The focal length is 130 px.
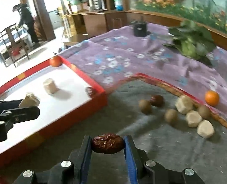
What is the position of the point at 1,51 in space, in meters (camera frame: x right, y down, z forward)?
(-2.479, -1.028, 2.000)

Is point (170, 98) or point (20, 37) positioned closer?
point (170, 98)

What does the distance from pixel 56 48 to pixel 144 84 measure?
2.857 meters

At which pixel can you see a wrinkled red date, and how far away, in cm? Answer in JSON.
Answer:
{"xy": [107, 143], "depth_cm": 10.0}

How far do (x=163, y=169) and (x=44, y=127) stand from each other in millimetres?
161

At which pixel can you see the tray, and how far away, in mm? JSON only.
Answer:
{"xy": [41, 138], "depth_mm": 164}

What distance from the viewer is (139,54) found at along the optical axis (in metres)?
0.364

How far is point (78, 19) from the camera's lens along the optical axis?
1916 millimetres

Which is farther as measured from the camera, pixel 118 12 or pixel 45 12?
pixel 45 12

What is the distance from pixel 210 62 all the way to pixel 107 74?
32.7 centimetres

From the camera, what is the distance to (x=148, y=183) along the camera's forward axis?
2.25 inches

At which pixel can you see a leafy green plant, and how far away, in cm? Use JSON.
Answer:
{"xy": [192, 43], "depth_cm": 30.1}

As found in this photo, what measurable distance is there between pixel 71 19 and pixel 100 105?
2.140 metres

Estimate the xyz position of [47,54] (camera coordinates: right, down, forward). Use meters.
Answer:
(-1.364, -0.836, 2.413)

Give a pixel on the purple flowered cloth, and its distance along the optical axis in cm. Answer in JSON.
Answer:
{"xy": [121, 58], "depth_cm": 35.6}

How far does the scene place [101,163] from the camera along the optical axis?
0.149m

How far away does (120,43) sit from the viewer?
1.459 feet

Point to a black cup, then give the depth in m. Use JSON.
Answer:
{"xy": [139, 28], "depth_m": 0.465}

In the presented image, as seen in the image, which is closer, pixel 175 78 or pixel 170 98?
pixel 170 98

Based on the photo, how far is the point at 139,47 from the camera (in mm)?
408

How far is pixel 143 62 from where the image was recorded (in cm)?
33.1

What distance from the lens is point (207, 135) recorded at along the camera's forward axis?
149 millimetres

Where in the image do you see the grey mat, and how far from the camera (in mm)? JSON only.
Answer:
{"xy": [177, 157], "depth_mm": 146}
